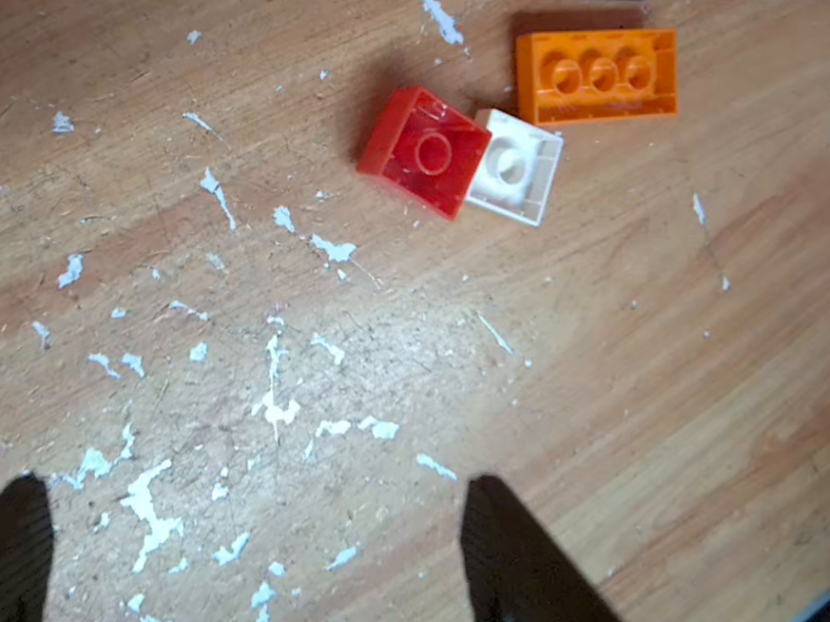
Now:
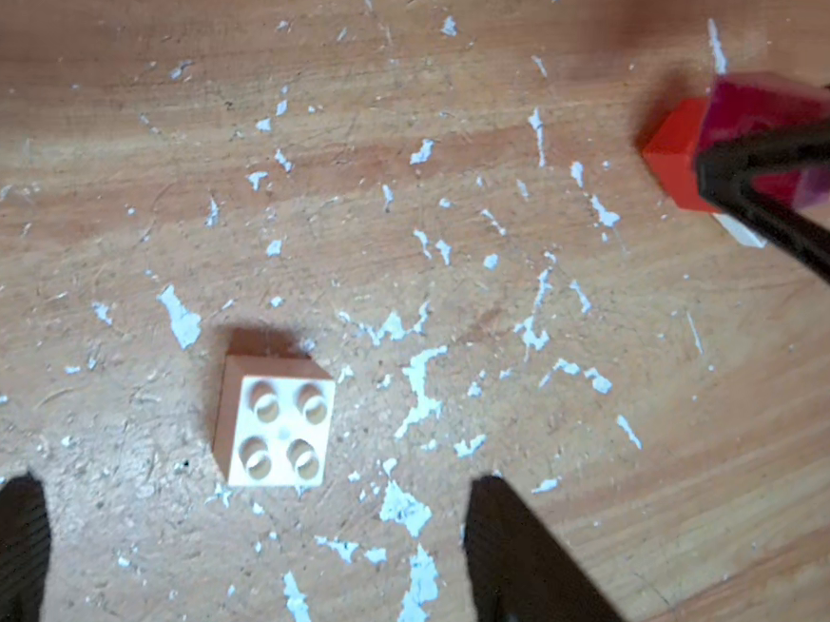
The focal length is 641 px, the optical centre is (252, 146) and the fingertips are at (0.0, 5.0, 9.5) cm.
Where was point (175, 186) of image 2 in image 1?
out of view
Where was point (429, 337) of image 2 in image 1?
[144, 458]
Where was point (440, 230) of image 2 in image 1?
[122, 344]
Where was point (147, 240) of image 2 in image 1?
out of view
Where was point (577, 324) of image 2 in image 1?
[333, 378]
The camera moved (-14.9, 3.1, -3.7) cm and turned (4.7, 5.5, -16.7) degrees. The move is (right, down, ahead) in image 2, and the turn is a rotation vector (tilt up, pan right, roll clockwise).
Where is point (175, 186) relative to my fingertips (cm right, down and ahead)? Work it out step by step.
In image 1: out of view, so can't triangulate
Estimated depth: about 20.3 cm
Right of the camera = (x - centre x) * depth / focal length = (175 - 252) * 20.3 / 641 = -2.4 cm
Down from the camera = (y - centre y) * depth / focal length = (186 - 146) * 20.3 / 641 = 1.3 cm
Offset = (right, down, depth) - fingertips = (-2.4, 1.3, 20.3) - (0.0, 5.0, 9.5) = (-2.4, -3.7, 10.8) cm
Is that point where the fingertips would close? no
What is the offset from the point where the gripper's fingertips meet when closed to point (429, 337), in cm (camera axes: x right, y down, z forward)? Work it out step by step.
In image 1: (144, 458)
Lens distortion: small
Without the rotation = (144, 458) rotated by (-4.7, -5.5, 16.7) degrees = (-26, 478)
Disparity in x = -26 - 429 = -455 px
Pixels from centre = -26 - 252 = -278 px
Depth = (focal length * move right - pixels from centre * move ahead) / disparity = (641 * (-14.9) - (-278) * (-3.7)) / (-455) = (-9550.9 - 1028.6) / (-455) = -10579.5 / (-455) = 23.3 cm
Right of the camera: about 6.4 cm
Down from the camera: about 6.5 cm
Offset = (right, down, depth) - fingertips = (6.4, 6.5, 23.3) - (0.0, 5.0, 9.5) = (6.4, 1.5, 13.8) cm
Is that point where the fingertips would close? no
